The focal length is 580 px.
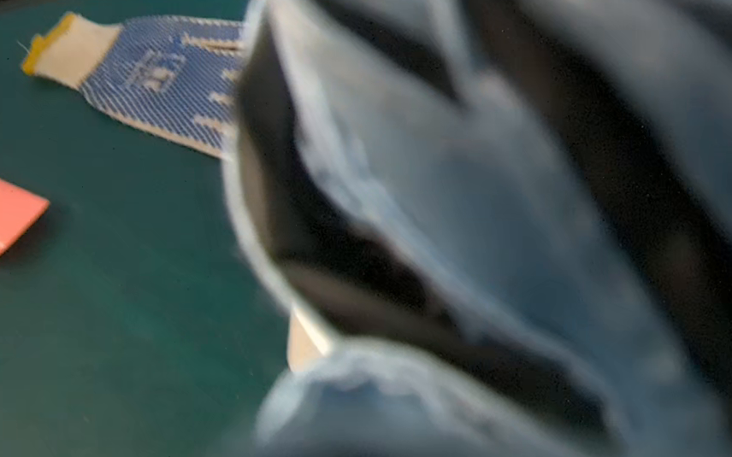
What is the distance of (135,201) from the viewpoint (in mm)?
479

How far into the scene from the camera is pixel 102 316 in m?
0.43

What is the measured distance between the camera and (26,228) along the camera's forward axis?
1.429 feet

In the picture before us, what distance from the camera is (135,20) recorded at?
577mm

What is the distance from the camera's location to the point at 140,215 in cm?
47.4

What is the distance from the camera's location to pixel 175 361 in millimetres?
421

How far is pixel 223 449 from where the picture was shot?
39.5 cm

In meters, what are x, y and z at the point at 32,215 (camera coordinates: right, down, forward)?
(-0.212, -0.012, 0.440)

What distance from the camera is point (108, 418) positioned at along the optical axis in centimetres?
40.0

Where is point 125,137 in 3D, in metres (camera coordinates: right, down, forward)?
(-0.184, -0.071, 0.509)

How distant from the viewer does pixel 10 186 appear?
448 mm

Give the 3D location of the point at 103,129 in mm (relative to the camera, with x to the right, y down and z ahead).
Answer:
(-201, -78, 512)
